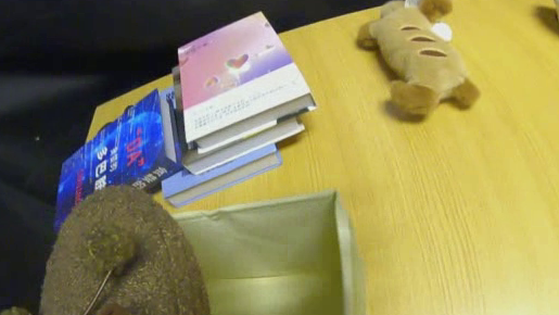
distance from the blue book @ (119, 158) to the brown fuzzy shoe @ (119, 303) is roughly 17 inches
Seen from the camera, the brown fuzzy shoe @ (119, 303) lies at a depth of 4 inches.
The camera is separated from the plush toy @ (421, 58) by 16 inches.
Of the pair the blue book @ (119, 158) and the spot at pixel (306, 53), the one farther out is the spot at pixel (306, 53).
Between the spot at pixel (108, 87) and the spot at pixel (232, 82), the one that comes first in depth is the spot at pixel (232, 82).
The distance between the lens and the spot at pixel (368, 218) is 15 inches.
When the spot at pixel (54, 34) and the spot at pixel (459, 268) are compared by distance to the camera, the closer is the spot at pixel (459, 268).
